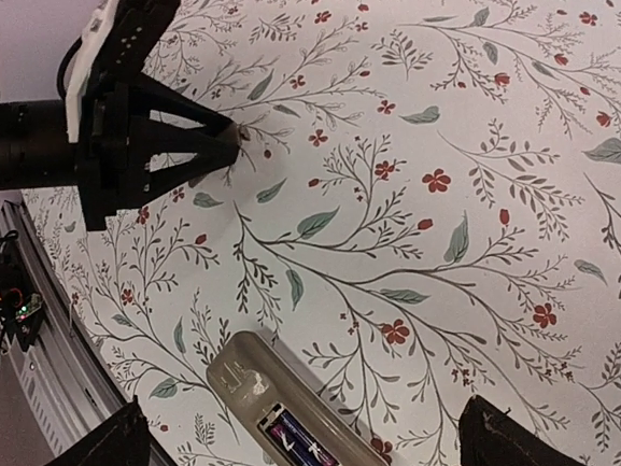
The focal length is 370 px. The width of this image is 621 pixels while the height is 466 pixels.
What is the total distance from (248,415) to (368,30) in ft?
0.998

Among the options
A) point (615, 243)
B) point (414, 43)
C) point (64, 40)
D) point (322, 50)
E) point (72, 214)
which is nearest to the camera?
point (615, 243)

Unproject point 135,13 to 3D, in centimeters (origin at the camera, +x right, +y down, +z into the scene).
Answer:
(-7.9, -10.1, 13.4)

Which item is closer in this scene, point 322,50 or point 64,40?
point 322,50

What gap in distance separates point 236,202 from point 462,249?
0.166 m

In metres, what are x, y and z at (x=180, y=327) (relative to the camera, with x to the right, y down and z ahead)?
(-0.101, 0.073, 0.266)

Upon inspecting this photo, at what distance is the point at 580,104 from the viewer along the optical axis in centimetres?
19.2

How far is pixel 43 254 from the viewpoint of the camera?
38.8cm

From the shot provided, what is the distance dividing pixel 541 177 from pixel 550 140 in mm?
27

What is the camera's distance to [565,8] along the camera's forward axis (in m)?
0.210

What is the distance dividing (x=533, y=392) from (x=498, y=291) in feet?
0.203

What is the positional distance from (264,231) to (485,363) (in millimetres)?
169

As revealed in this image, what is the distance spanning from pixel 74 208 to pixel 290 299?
31.1 cm

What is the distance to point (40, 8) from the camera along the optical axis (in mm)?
398

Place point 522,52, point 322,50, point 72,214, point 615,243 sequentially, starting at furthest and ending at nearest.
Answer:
point 72,214 > point 322,50 > point 522,52 > point 615,243

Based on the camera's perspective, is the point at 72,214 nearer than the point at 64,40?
Yes

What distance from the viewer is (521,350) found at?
0.174 metres

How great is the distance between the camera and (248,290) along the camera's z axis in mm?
251

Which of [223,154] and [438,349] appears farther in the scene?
[223,154]

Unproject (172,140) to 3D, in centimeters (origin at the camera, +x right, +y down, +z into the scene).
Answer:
(-8.2, -5.5, 20.4)

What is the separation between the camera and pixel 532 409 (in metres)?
0.161

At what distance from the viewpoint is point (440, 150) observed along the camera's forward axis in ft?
0.737

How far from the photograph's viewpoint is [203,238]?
0.917ft
